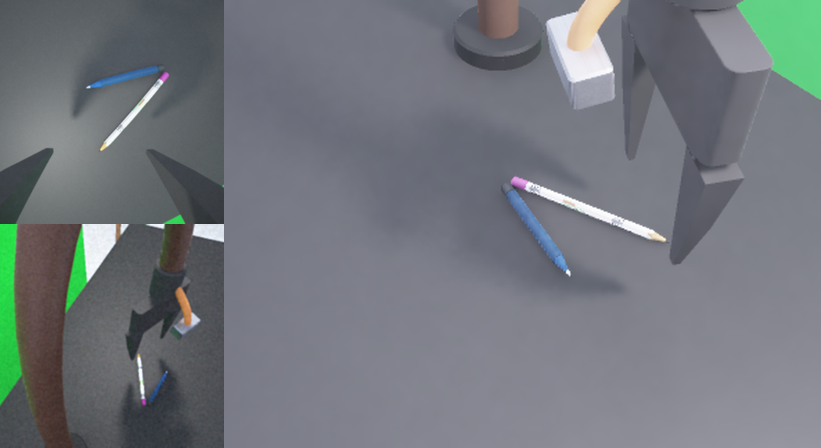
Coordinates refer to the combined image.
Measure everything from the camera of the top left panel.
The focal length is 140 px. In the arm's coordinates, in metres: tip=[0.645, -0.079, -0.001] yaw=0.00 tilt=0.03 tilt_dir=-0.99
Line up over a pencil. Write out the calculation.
Pencil: at (135, 110)
Spot straight below the gripper: (98, 134)
Offset right in the picture ≈ 0.045 m
Offset up in the picture ≈ 0.033 m
Picture right, in the arm's axes = (cos(yaw), sin(yaw)) = (cos(0.00), sin(0.00)) = (1.000, 0.000)
Picture up, in the arm's axes = (-sin(yaw), cos(yaw)) = (0.000, 1.000)
Move = offset right * picture right + offset up * picture up = 0.045 * (1.000, 0.000) + 0.033 * (0.000, 1.000) = (0.045, 0.033) m
New position = tip + move = (0.645, -0.079) + (0.045, 0.033) = (0.690, -0.046) m
Distance to move = sqrt(0.045^2 + 0.033^2) = 0.056 m
Lined up to begin with (within 0.02 m)? 0.056 >= 0.02, so no
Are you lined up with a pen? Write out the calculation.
Pen: at (128, 76)
Spot straight below the gripper: (98, 134)
Offset right in the picture ≈ 0.033 m
Offset up in the picture ≈ 0.075 m
Picture right, in the arm's axes = (cos(yaw), sin(yaw)) = (cos(0.00), sin(0.00)) = (1.000, 0.000)
Picture up, in the arm's axes = (-sin(yaw), cos(yaw)) = (0.000, 1.000)
Move = offset right * picture right + offset up * picture up = 0.033 * (1.000, 0.000) + 0.075 * (0.000, 1.000) = (0.033, 0.075) m
New position = tip + move = (0.645, -0.079) + (0.033, 0.075) = (0.678, -0.004) m
Distance to move = sqrt(0.033^2 + 0.075^2) = 0.082 m
Lined up (within 0.02 m)? 0.082 >= 0.02, so no
